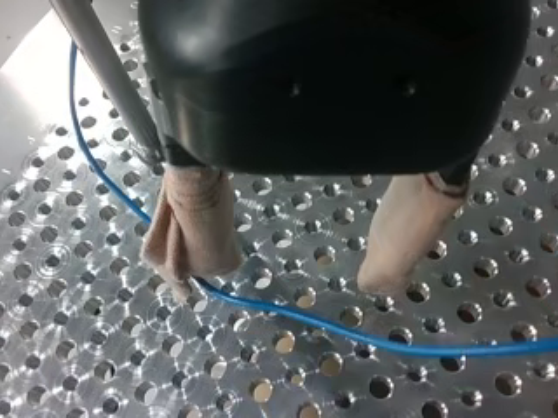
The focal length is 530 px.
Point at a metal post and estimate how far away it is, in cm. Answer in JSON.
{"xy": [138, 124], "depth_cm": 23.7}
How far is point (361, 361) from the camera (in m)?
0.201
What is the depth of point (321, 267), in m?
0.220
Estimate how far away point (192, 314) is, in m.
0.219
